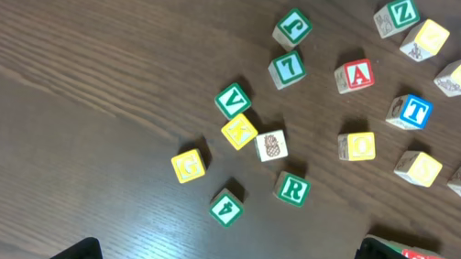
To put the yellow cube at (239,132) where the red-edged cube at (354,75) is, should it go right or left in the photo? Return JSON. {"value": "right"}
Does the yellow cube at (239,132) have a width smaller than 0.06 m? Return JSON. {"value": true}
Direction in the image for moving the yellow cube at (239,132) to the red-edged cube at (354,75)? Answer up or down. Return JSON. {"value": "up"}
